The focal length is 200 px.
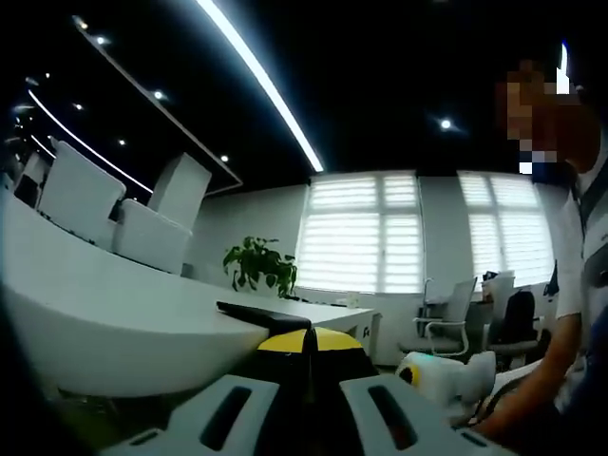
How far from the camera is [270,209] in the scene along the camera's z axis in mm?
3255

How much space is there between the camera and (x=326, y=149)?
2794 millimetres

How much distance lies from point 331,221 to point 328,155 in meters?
1.016

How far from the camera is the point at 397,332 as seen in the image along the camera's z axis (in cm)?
191.0

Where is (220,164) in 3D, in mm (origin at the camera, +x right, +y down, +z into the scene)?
(-1502, -1106, 3002)

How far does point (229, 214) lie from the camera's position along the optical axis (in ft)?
11.730

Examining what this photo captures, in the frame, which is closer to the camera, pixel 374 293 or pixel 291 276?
pixel 291 276

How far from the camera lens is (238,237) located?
10.663 ft

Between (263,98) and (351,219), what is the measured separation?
1.998m

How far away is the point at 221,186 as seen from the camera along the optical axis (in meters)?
3.700

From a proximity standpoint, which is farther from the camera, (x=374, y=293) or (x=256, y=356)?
(x=374, y=293)

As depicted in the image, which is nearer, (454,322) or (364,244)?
(454,322)

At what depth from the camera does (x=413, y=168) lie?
2.645 m

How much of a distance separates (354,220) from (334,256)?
56.2 centimetres

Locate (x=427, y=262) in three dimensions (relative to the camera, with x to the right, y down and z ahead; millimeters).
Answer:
(1383, 376, 2088)

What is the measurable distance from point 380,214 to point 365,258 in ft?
2.118

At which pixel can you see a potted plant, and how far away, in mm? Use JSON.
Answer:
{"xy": [260, 267], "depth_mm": 1020}

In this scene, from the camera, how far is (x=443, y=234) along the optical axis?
2.130 meters
